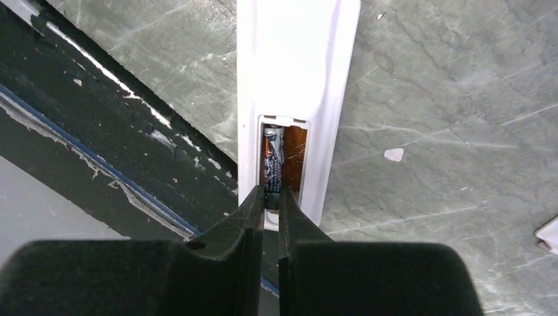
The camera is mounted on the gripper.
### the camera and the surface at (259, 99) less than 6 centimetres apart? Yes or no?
no

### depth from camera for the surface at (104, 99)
~16.4 centimetres

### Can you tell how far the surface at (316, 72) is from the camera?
~12.0 centimetres

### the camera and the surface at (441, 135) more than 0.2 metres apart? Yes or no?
no

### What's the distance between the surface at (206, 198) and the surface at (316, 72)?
~11.6 centimetres

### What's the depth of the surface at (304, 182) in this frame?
~14.3 centimetres

